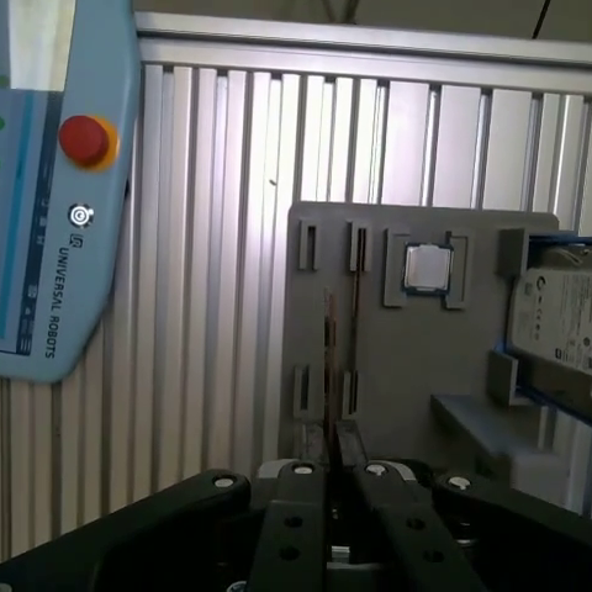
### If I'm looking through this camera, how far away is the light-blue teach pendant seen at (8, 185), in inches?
13.2 inches

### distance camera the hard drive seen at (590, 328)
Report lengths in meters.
0.279 meters

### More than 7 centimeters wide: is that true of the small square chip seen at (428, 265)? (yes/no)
No

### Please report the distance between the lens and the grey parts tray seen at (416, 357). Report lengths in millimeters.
377 millimeters

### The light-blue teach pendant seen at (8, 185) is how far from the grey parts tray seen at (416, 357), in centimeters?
32.0 centimeters

